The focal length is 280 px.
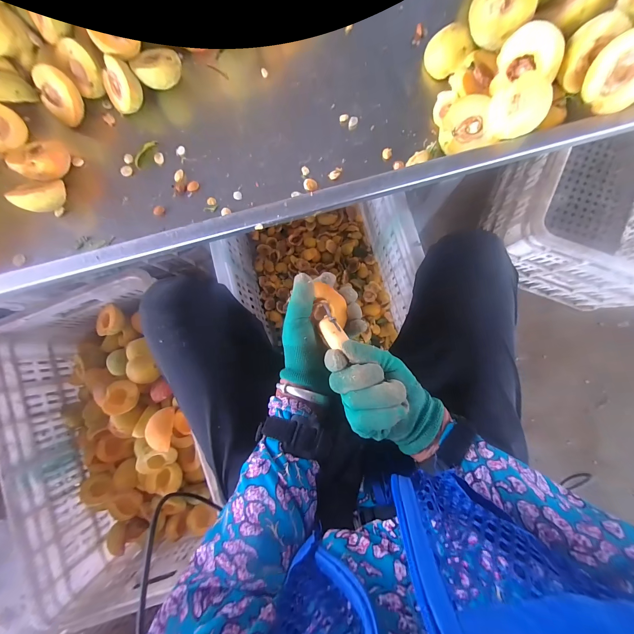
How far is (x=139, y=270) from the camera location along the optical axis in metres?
0.485

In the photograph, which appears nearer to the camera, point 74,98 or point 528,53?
point 528,53

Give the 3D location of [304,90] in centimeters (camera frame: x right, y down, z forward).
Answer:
(-1.8, -31.8, 39.5)

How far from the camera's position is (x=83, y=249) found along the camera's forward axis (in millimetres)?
388

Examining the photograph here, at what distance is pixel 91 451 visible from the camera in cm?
56.9

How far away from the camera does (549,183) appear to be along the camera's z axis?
0.476 meters

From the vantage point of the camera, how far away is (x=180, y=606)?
205mm

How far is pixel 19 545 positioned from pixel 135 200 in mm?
599

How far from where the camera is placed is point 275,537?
0.790 feet

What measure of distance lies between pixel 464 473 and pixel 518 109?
370 millimetres

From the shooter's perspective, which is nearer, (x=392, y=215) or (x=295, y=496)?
(x=295, y=496)

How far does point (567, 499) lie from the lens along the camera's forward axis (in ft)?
0.848

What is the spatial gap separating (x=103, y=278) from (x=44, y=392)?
0.282 metres

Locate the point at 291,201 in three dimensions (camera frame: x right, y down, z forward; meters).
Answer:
(-0.029, -0.131, 0.318)

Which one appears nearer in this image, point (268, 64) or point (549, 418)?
point (268, 64)

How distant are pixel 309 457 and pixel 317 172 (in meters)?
0.347

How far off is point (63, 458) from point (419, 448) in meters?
0.700

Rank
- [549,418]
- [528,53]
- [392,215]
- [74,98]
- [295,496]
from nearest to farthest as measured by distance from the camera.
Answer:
[295,496], [528,53], [74,98], [392,215], [549,418]

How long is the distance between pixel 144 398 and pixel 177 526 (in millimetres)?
271

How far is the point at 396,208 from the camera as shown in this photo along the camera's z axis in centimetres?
51.6

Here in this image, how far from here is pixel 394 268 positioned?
593 mm

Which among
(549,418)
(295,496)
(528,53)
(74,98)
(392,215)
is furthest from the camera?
(549,418)

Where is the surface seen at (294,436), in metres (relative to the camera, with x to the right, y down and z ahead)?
(-0.022, 0.119, 0.280)
